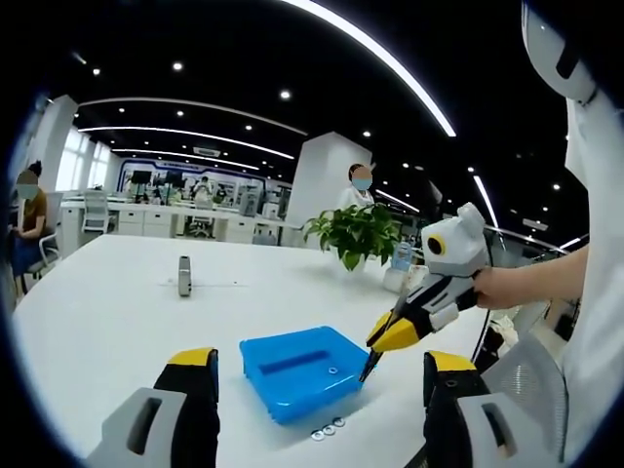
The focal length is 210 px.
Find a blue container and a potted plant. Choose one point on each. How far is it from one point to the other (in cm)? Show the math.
Blue container: pixel (299, 370), depth ≈ 27.9 cm
Potted plant: pixel (361, 233), depth ≈ 70.3 cm
Gap in the image plane ≈ 29.9 cm
Depth gap = 70.3 - 27.9 = 42.4 cm
Distance = sqrt(gap in the image plane^2 + depth gap^2) = sqrt(29.9^2 + 42.4^2) = 51.9 cm
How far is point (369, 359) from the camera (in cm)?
19.7
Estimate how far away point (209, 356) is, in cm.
8.4
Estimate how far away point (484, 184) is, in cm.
292.4
